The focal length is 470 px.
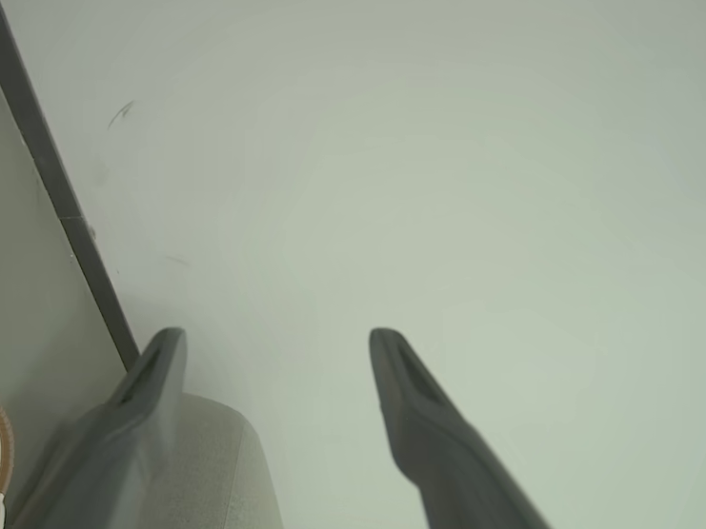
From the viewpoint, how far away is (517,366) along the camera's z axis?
978 mm

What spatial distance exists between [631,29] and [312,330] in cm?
68.4

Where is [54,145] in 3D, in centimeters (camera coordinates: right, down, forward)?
(-49.6, -20.4, 72.6)

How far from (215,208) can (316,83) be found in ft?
0.87

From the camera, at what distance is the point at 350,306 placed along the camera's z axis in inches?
35.58

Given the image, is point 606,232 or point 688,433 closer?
point 606,232

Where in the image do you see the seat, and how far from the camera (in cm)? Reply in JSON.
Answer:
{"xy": [211, 518], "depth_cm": 56.5}

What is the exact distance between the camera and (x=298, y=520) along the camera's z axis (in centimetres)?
125.7

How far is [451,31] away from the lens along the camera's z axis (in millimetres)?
689

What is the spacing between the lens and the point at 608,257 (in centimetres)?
85.7

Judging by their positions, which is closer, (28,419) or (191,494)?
(191,494)

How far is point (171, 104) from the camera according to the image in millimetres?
711

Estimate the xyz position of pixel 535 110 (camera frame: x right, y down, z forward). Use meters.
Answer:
(0.266, -0.226, 0.741)

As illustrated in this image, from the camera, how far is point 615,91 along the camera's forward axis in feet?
2.40

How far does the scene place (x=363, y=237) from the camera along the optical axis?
833mm

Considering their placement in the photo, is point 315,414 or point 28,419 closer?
point 28,419

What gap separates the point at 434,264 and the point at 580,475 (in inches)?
28.61

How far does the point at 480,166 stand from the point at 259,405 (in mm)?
683
